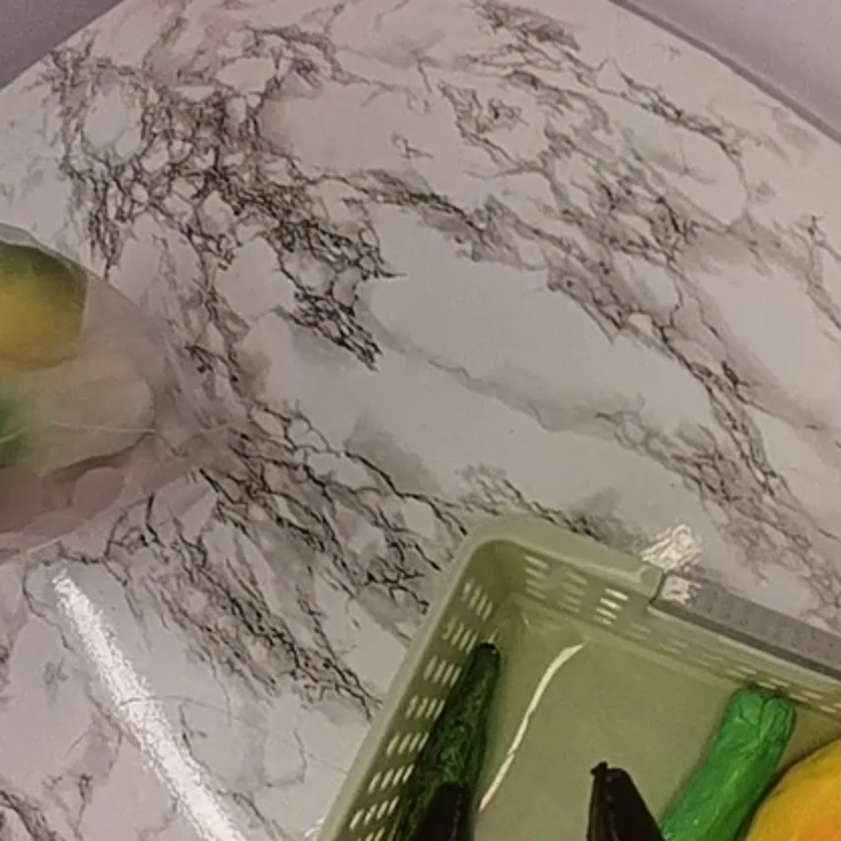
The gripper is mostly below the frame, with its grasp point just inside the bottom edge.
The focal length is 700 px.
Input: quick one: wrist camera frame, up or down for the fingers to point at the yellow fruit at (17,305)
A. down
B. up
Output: B
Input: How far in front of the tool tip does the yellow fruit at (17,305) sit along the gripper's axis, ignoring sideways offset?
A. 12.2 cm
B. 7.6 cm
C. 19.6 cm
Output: C
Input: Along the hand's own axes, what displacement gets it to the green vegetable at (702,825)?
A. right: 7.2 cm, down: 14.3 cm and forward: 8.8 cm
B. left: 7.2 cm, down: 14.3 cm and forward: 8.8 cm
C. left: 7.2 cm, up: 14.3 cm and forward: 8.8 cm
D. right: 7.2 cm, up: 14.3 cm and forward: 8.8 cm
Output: A
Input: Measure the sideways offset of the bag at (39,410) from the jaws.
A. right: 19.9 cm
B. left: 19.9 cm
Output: B
